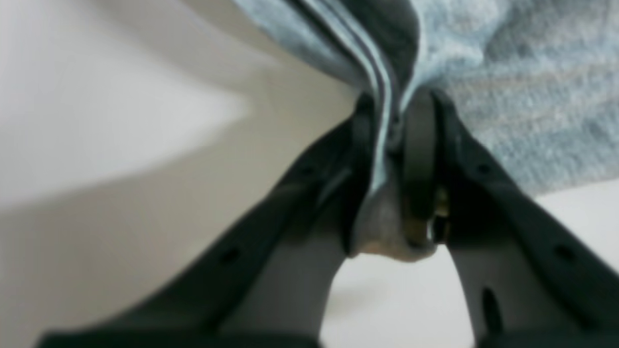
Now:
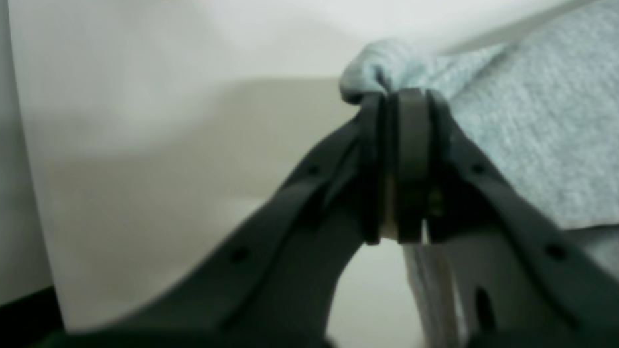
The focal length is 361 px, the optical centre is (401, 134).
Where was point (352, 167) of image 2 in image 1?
on the gripper
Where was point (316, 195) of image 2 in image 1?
on the gripper
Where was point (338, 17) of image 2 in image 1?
out of view
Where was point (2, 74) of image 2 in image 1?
out of view
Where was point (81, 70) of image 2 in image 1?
out of view
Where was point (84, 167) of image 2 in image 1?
out of view
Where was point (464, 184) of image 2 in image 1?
on the gripper
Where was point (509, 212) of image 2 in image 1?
on the gripper
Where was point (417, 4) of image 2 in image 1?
out of view
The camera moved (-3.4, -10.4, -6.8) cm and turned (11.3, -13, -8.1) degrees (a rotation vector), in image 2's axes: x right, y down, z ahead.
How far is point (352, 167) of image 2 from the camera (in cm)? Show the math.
Match in image 1: it moves with the camera, so can't triangulate
Depth: about 8.9 cm
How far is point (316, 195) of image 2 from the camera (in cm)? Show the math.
Match in image 1: it moves with the camera, so can't triangulate
Depth: about 7.7 cm
